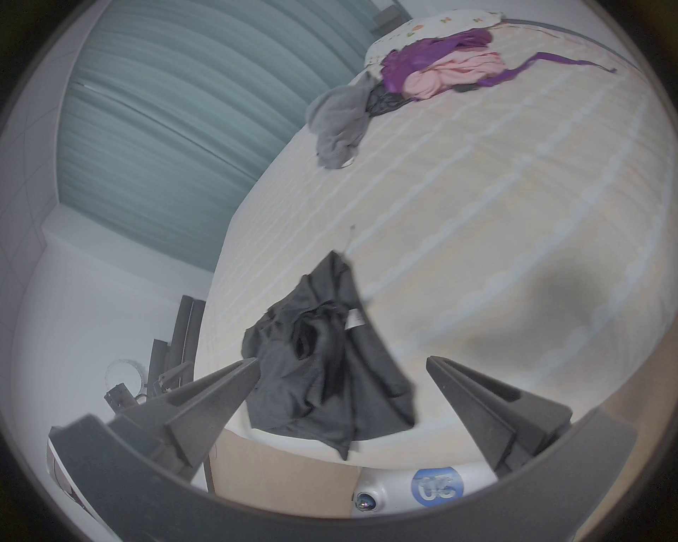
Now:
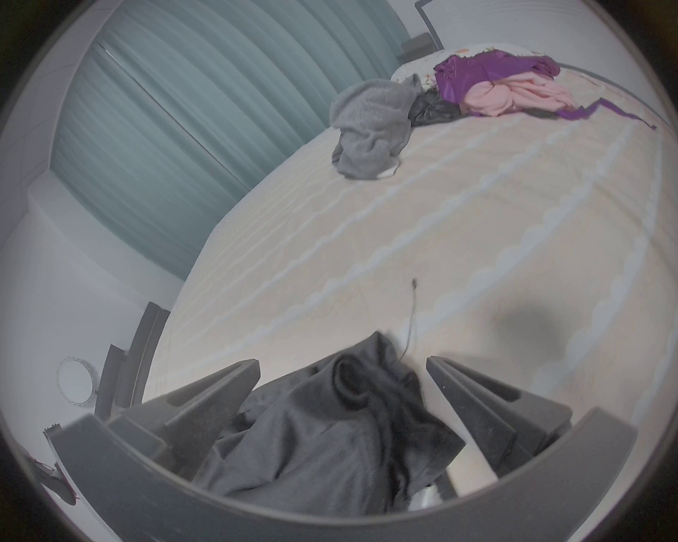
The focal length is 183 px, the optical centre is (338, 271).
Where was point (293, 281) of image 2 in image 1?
[298, 241]
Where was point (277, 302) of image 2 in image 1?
[290, 255]
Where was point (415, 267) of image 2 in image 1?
[352, 220]
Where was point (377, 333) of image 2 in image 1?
[331, 252]
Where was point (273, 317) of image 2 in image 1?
[288, 263]
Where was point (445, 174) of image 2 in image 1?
[378, 159]
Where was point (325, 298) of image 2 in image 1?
[313, 245]
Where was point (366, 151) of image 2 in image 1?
[331, 152]
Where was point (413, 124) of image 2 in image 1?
[371, 115]
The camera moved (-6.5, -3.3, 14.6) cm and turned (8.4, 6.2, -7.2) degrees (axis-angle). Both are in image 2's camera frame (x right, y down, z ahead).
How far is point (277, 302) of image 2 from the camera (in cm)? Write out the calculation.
In image 1: (290, 255)
Lens distortion: small
With the camera's turn undone = (290, 255) rotated by (-8.4, -6.2, 7.2) degrees = (269, 274)
Disparity in y = 274 − 302 = -28 px
Pixels from centre = 274 − 271 = 3 px
Depth = (focal length × move down − pixels from centre × move ahead) / disparity = (183 × (-3.3) − 3 × 14.6) / (-28) = (-603.9 − 43.8) / (-28) = -647.7 / (-28) = 23.1 cm
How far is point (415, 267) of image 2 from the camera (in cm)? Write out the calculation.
In image 1: (352, 220)
Lens distortion: small
With the camera's turn undone = (352, 220) rotated by (-8.4, -6.2, 7.2) degrees = (336, 249)
Disparity in x = 336 − 415 = -79 px
Pixels from centre = 336 − 338 = -2 px
Depth = (focal length × move right − pixels from centre × move ahead) / disparity = (183 × (-6.5) − (-2) × 14.6) / (-79) = (-1189.5 − (-29.2)) / (-79) = -1160.3 / (-79) = 14.7 cm
